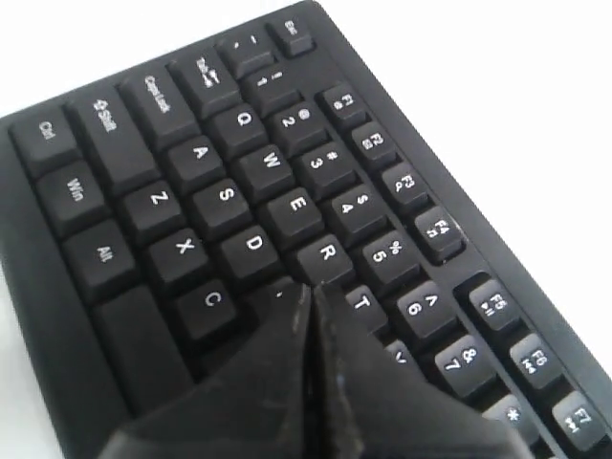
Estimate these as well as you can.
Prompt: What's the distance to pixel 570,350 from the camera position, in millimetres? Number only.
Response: 144

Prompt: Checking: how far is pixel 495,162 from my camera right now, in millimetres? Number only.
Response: 196

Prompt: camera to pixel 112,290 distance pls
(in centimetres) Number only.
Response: 14.1

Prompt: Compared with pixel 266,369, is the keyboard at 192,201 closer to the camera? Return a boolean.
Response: False

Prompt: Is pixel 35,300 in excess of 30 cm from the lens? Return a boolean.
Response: False

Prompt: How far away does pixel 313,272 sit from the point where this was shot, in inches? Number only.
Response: 5.7

